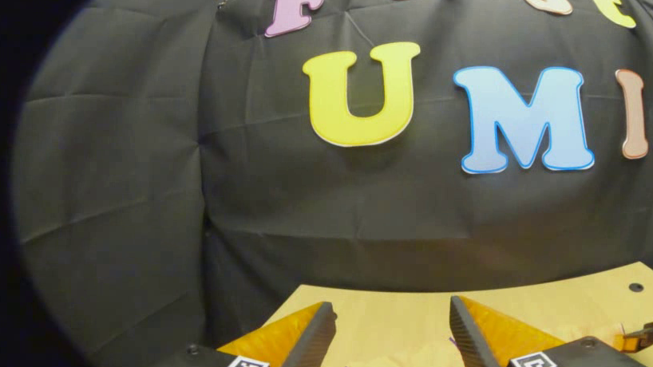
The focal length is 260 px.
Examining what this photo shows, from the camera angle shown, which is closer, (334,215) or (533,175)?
(533,175)

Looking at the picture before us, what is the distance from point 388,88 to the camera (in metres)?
0.582

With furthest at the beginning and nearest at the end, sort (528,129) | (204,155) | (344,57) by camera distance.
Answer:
(204,155) → (344,57) → (528,129)

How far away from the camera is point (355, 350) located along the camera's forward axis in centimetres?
43.0

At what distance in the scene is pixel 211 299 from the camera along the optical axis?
32.77 inches

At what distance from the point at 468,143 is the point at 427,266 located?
1.250 feet

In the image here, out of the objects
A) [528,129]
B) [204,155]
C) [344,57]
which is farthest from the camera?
[204,155]

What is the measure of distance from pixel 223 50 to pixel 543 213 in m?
1.201

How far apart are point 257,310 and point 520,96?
1.138 metres

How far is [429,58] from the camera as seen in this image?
53.6 cm

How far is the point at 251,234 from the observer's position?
80.6 centimetres

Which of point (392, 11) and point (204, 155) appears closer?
point (392, 11)

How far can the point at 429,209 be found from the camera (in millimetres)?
586

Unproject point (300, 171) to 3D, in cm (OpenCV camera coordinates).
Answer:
(-7.4, -3.9, 71.0)

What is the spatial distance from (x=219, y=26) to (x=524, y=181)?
4.091 feet

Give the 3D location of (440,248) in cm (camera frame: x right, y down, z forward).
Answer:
(28.5, 19.3, 58.7)

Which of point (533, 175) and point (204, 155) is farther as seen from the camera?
point (204, 155)

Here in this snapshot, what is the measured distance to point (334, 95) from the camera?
2.089 feet

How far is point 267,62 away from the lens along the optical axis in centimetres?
72.9

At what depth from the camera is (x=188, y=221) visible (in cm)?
80.4

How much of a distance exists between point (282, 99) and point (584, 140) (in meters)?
0.838

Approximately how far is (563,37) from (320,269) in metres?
1.051

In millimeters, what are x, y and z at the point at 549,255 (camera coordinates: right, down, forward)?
(578, 227, 459)
